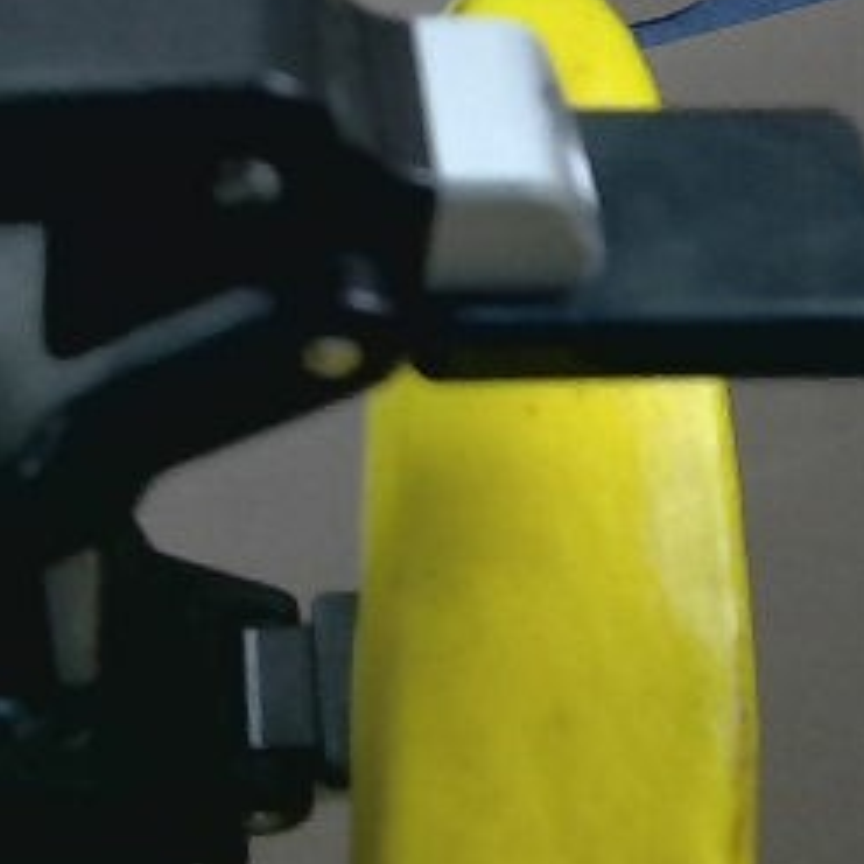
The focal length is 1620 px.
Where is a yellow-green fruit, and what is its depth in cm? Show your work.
Location: (557, 624)
Edge pixels: (355, 743), (753, 743)
Span in pixels = 753 - 355 = 398 px
Actual span ≈ 3.1 cm
Distance from the camera = focal length · actual span / span in pixels = 1620 · 3.1 / 398 = 12.6 cm
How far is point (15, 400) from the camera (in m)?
0.116
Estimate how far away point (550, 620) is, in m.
0.123
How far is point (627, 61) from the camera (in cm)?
14.5
